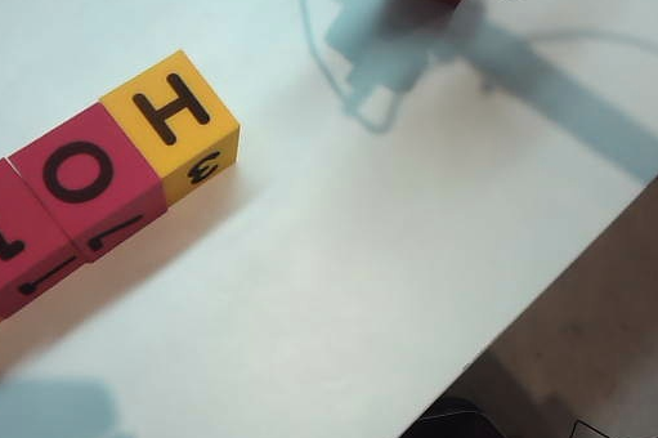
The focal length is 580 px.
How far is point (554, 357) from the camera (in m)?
1.146
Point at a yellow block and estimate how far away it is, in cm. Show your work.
Pixel: (174, 117)
Endpoints: (144, 73), (210, 175)
Span in the image = sqrt((210 - 144)^2 + (175 - 73)^2) = 121 px
Actual span ≈ 6.0 cm
Depth = focal length * actual span / span in the image = 580 * 6.0 / 121 = 28.8 cm
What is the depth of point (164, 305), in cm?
32.1
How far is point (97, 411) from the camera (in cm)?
30.5
